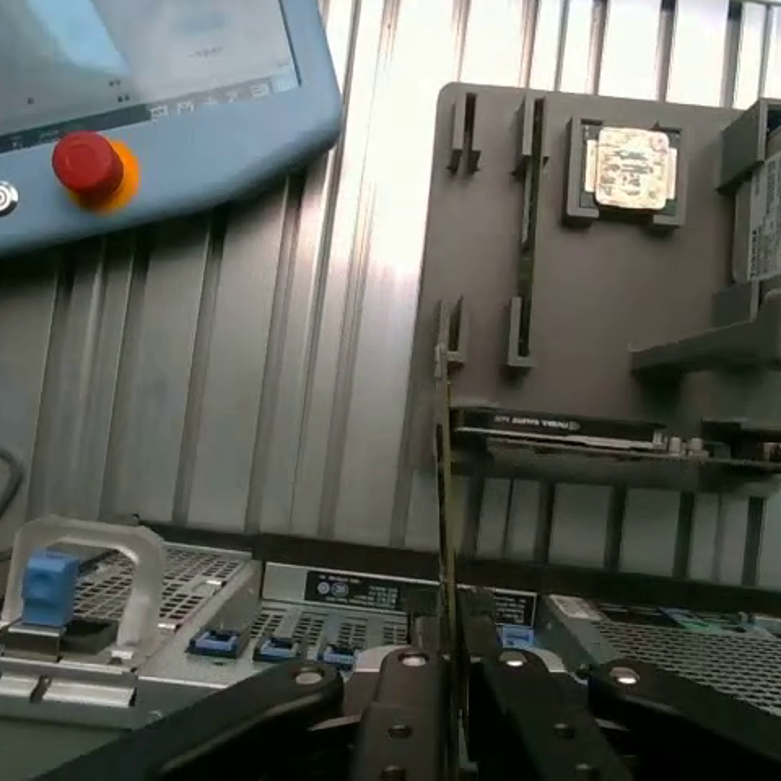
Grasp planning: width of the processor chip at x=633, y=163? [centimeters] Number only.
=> 4.4
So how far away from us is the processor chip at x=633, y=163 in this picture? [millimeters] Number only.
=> 342
